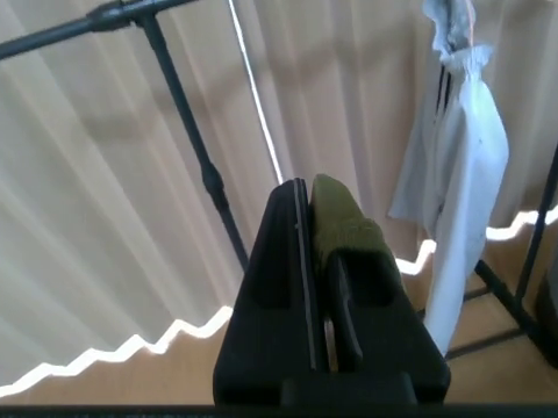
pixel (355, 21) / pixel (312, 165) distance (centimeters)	35.4
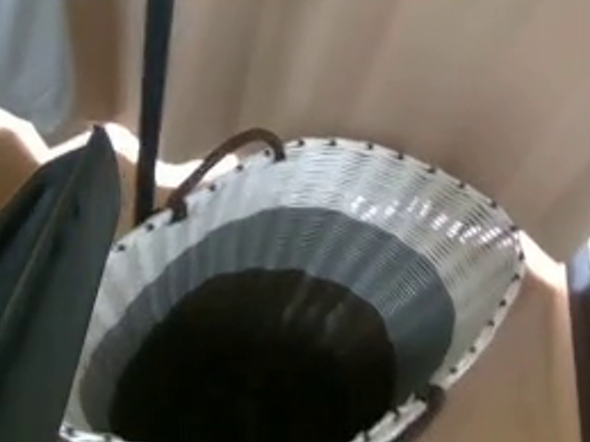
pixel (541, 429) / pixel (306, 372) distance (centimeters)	42.4
